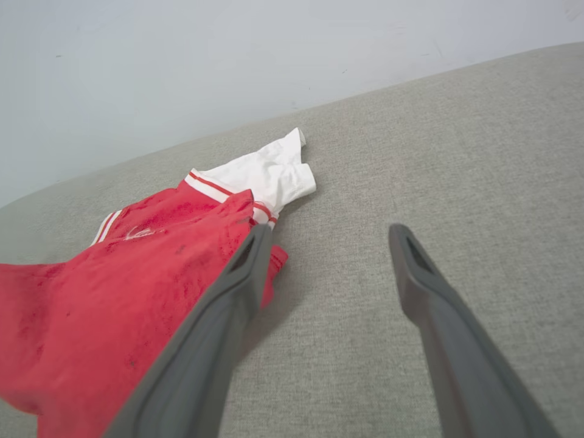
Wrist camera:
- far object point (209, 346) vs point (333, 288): point (333, 288)
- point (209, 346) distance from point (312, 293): 13 centimetres
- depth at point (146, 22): 50 centimetres
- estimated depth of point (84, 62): 56 centimetres
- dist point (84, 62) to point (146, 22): 15 centimetres
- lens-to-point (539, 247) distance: 15 centimetres
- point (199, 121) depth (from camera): 61 centimetres
